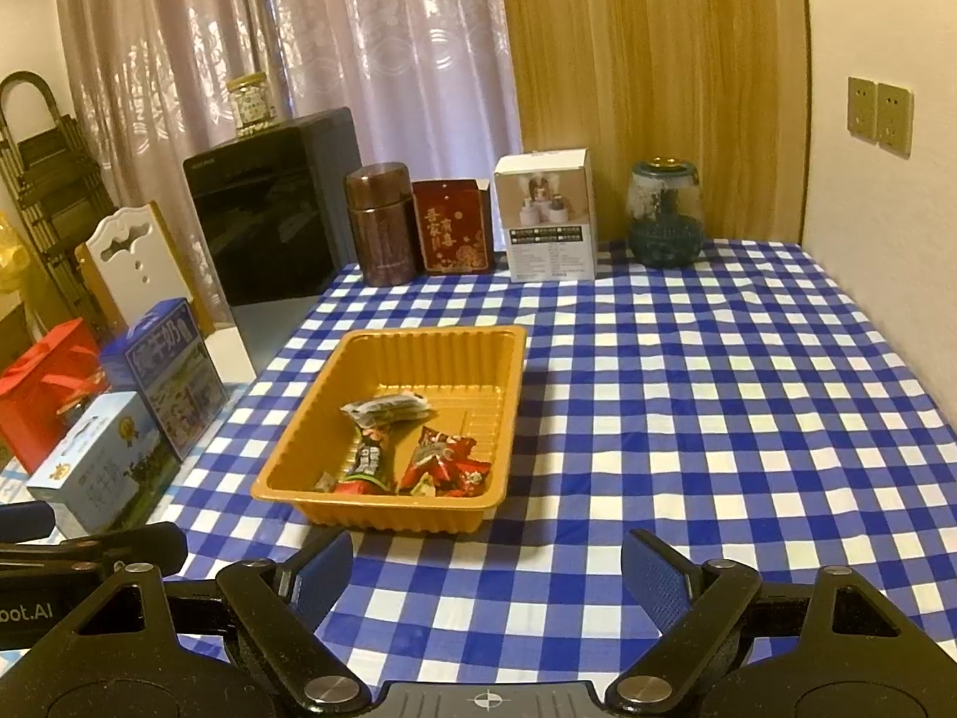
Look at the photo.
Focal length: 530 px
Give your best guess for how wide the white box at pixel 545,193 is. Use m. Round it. Something like 0.14 meters.
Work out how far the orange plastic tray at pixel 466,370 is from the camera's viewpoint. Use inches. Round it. I'd say 24 inches.
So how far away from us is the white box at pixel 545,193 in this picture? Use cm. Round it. The camera is 72 centimeters from the white box at pixel 545,193.
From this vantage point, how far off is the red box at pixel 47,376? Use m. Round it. The depth is 0.91 meters.
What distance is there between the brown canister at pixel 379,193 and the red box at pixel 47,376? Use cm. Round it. 89 centimeters or so.
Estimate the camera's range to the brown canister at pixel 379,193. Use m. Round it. Roughly 0.79 meters from the viewpoint.
